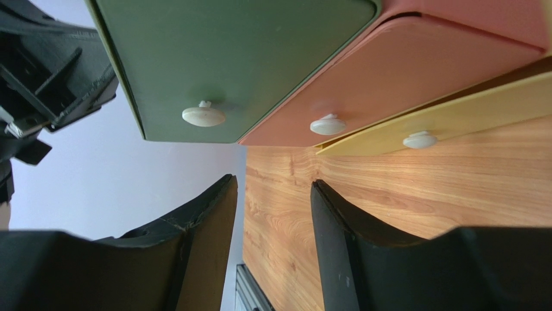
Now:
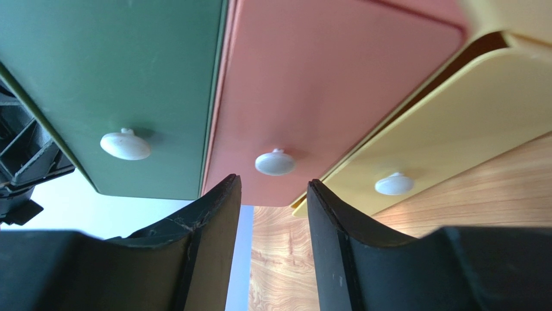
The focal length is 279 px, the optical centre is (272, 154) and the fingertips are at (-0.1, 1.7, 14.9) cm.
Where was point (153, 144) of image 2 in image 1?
[225, 112]
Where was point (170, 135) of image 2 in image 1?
[241, 105]
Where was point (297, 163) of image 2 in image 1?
[348, 125]
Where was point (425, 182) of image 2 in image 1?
[443, 136]
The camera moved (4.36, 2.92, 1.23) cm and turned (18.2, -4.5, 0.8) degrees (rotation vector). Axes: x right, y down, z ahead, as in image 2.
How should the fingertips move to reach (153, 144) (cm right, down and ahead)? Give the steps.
In image 1: (225, 112)
Lens distortion: small
Corrected for the turn = (225, 112) rotated by (-18.2, 4.5, -0.8) degrees = (247, 202)
Parallax in x = 247 − 153 = 94 px
Pixels from centre = 247 − 272 = -25 px
Depth = (focal length × move right − pixels from centre × move ahead) / parallax = (279 × 4.36 − (-25) × 1.23) / 94 = (1216.44 − (-30.75)) / 94 = 1247.19 / 94 = 13.3 cm
Right of the camera = (x − centre x) × depth / focal length = (153 − 272) × 13.3 / 279 = -5.7 cm
Down from the camera = (y − centre y) × depth / focal length = (144 − 154) × 13.3 / 279 = -0.5 cm
From the fingertips = (right, down, depth) − fingertips = (-5.7, -0.5, 13.3) − (-0.1, 1.7, 14.9) = (-5.6, -2.2, -1.6) cm
Between the fingers? no
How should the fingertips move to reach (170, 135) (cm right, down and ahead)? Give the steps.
In image 1: (241, 105)
Lens distortion: small
Corrected for the turn = (241, 105) rotated by (-18.2, 4.5, -0.8) degrees = (263, 195)
Parallax in x = 263 − 170 = 93 px
Pixels from centre = 263 − 272 = -9 px
Depth = (focal length × move right − pixels from centre × move ahead) / parallax = (279 × 4.36 − (-9) × 1.23) / 93 = (1216.44 − (-11.07)) / 93 = 1227.51 / 93 = 13.2 cm
Right of the camera = (x − centre x) × depth / focal length = (170 − 272) × 13.2 / 279 = -4.8 cm
Down from the camera = (y − centre y) × depth / focal length = (135 − 154) × 13.2 / 279 = -0.9 cm
From the fingertips = (right, down, depth) − fingertips = (-4.8, -0.9, 13.2) − (-0.1, 1.7, 14.9) = (-4.7, -2.6, -1.7) cm
Between the fingers? no
